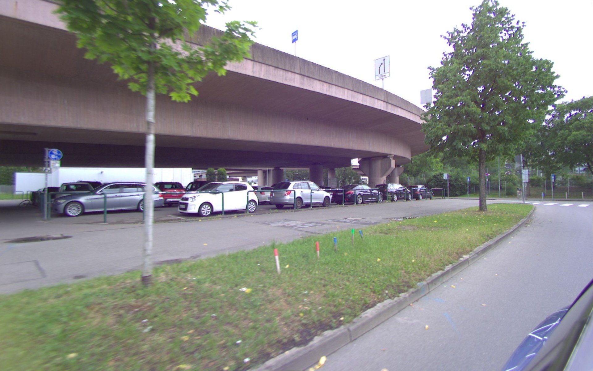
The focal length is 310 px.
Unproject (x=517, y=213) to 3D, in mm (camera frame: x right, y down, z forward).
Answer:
(9508, 1296, 12946)

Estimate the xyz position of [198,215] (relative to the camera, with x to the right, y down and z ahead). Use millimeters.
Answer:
(-4010, 1347, 13005)

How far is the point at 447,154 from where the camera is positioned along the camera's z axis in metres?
13.5

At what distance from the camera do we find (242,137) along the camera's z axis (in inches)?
720

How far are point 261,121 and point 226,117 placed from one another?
8.17 ft

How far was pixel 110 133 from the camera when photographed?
567 inches

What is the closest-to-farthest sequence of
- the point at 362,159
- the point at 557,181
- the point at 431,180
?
1. the point at 362,159
2. the point at 557,181
3. the point at 431,180

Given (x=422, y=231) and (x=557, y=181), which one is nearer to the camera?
(x=422, y=231)

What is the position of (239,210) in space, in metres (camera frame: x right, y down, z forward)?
(-2.65, 1.37, 15.39)

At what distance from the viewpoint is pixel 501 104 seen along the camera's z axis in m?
12.2

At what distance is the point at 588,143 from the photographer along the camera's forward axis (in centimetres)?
4037

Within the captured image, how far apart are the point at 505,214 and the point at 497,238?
5.59 m

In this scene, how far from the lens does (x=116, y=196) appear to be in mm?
13819

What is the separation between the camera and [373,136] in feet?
98.1

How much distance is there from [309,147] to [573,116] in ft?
122

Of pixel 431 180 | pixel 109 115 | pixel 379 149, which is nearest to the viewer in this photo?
pixel 109 115

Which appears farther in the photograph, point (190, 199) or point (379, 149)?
point (379, 149)

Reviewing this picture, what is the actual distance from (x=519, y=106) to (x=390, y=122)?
1534 centimetres

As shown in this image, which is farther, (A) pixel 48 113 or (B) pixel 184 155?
(B) pixel 184 155

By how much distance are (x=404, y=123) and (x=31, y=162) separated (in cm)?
3335

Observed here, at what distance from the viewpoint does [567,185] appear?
1791 inches

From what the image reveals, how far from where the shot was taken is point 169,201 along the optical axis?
17884 millimetres

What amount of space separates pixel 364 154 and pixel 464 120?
21.3 metres
